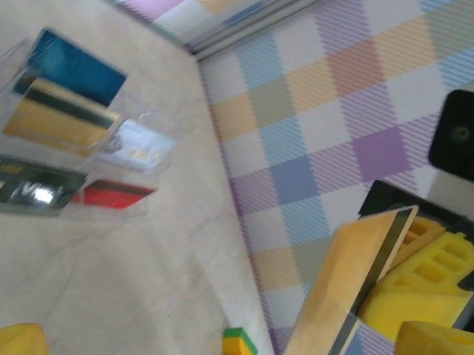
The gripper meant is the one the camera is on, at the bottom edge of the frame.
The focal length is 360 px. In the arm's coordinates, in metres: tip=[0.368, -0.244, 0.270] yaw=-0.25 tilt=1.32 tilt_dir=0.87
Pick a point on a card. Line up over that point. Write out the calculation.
Card: at (58, 60)
Where the gripper would land: left of the picture
Error right in the picture ≈ -0.005 m (as if seen from straight overhead; perspective puts the point's pixel right of the landing spot)
Error up in the picture ≈ 0.226 m
Picture right, in the arm's axes = (cos(yaw), sin(yaw)) = (cos(-0.25), sin(-0.25)) = (0.969, -0.247)
Picture up, in the arm's axes = (-sin(yaw), cos(yaw)) = (0.247, 0.969)
Move = error right · picture right + error up · picture up = -0.005 · (0.969, -0.247) + 0.226 · (0.247, 0.969) = (0.051, 0.220) m
New position = tip + move = (0.368, -0.244) + (0.051, 0.220) = (0.419, -0.024) m
Length of the move = √(0.051² + 0.220²) = 0.226 m
Already lined up (within 0.02 m)? 0.226 ≥ 0.02, so no
